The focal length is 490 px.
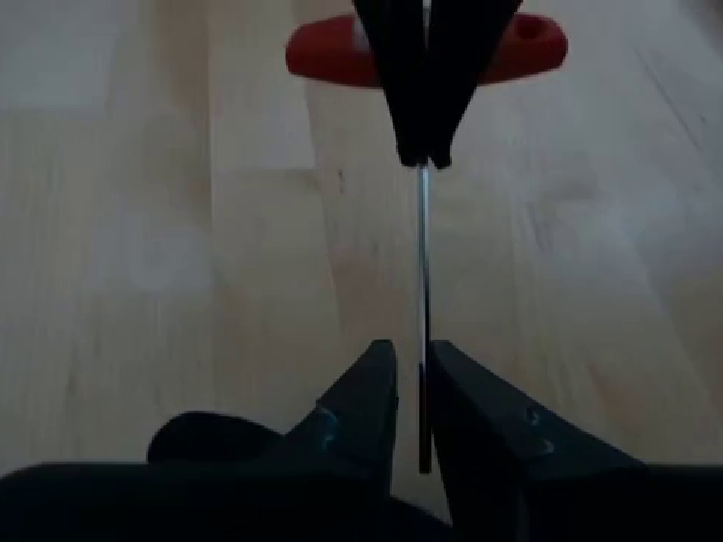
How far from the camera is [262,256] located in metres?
0.182

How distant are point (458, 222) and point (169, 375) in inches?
4.88

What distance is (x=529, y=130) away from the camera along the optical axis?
0.239 meters

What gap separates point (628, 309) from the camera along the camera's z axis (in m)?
0.193

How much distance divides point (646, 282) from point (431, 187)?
97 millimetres

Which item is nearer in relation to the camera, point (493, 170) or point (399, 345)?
point (399, 345)

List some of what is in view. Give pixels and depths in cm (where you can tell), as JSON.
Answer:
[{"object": "red handle", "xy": [327, 48], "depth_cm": 12.4}, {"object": "screwdriver", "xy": [422, 256]}]

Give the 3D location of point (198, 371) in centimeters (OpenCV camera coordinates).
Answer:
(-5.2, 3.2, 15.6)

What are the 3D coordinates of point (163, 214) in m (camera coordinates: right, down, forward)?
(-0.074, -0.021, 0.185)

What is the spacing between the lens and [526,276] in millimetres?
194

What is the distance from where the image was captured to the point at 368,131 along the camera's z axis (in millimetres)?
223

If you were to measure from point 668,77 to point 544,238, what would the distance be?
160 mm

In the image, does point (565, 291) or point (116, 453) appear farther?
point (565, 291)

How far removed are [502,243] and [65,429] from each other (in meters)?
0.166

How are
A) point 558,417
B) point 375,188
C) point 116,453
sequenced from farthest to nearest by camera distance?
1. point 375,188
2. point 116,453
3. point 558,417

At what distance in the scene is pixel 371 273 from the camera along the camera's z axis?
0.184 metres

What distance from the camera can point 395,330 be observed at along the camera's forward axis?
0.174 meters

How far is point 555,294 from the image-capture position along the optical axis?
19.1 centimetres
